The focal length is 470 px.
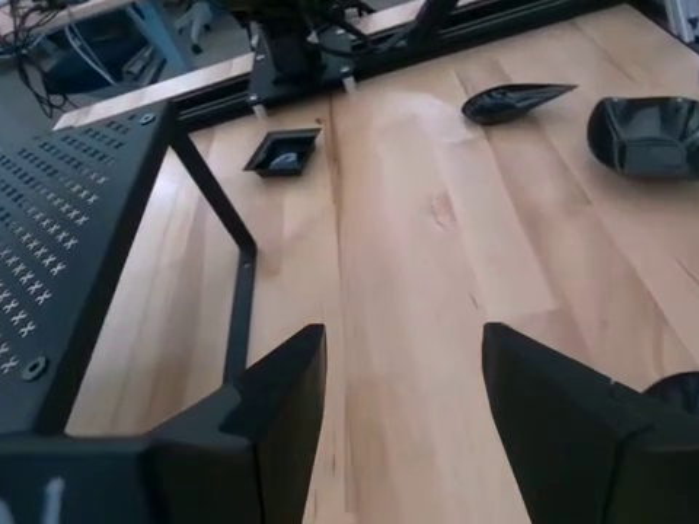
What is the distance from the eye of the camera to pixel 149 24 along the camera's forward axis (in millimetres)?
2162

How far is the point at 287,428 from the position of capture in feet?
0.237

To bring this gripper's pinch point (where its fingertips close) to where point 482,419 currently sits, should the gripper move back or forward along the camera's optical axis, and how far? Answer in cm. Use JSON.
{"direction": "forward", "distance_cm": 13.8}

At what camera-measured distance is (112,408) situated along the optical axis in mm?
325

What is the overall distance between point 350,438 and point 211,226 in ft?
0.821

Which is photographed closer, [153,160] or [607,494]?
[607,494]

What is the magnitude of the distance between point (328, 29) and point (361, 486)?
0.523 m

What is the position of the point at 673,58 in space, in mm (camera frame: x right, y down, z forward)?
(289, -181, 408)

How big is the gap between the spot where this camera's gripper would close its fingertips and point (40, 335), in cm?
14.7

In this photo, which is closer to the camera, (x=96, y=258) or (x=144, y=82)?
(x=96, y=258)

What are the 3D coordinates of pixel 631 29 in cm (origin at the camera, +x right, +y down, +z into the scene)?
(28.0, -23.1, 45.7)

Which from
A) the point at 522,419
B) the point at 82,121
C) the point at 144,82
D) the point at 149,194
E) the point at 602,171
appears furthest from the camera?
the point at 144,82

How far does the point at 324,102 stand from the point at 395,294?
0.296 m

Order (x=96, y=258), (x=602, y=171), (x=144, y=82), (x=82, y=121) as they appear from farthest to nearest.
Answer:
(x=144, y=82), (x=82, y=121), (x=602, y=171), (x=96, y=258)

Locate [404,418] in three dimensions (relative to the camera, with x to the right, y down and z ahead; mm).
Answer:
(30, 87, 260)

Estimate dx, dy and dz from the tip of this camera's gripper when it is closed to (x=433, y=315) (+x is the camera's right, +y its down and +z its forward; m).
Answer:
(0.040, 0.014, 0.191)

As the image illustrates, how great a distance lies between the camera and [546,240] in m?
0.314

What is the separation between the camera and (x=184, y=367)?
1.085 feet

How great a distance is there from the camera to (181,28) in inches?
131.13

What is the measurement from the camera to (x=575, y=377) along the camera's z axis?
75mm

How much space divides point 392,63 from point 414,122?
0.121 meters

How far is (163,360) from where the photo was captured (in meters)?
0.342

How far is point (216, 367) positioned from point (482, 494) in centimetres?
18.9

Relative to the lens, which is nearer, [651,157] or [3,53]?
[651,157]

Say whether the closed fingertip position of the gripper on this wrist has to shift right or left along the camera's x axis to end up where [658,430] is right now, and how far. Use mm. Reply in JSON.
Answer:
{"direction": "right", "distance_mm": 26}

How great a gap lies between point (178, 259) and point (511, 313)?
28.2 centimetres

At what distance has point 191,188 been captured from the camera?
48.9 cm
